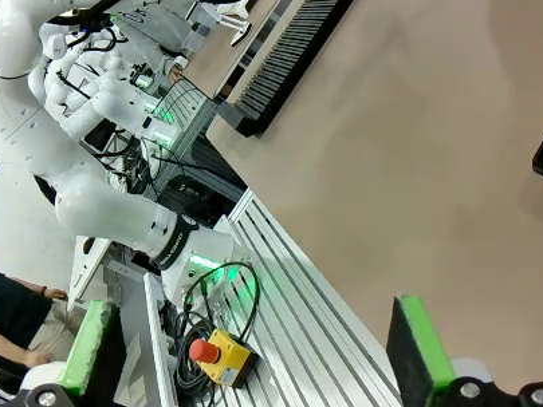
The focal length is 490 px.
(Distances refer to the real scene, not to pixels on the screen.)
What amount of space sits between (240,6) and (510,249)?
223.0 centimetres

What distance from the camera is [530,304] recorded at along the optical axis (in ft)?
1.04

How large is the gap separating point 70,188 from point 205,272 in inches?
13.00

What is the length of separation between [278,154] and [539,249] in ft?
1.65

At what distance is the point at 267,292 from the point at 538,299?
2.062 ft

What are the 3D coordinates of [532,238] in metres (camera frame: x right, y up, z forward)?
(0.204, -0.030, 0.339)

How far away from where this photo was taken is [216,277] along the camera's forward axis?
3.339 ft

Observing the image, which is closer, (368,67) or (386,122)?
(386,122)

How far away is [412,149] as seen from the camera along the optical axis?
1.680 ft

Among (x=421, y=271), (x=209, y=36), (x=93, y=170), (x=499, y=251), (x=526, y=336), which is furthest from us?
(x=209, y=36)

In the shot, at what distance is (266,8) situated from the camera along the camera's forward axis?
196.4 cm

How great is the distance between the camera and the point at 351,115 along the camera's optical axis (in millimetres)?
647

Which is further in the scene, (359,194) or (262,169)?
(262,169)

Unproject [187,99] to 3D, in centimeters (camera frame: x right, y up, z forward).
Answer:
(-41.3, 50.9, 230.8)

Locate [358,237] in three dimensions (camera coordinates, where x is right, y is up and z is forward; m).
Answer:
(0.095, -0.038, 0.522)

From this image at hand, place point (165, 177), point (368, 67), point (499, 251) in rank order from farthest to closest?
point (165, 177) > point (368, 67) > point (499, 251)

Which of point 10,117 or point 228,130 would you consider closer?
point 10,117

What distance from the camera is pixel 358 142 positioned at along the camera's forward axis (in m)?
0.61

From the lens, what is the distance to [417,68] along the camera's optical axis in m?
0.57

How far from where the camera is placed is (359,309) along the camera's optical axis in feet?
1.53

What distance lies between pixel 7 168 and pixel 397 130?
199.60 inches

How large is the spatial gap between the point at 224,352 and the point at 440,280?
1.614 ft

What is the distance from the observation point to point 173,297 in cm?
103.1
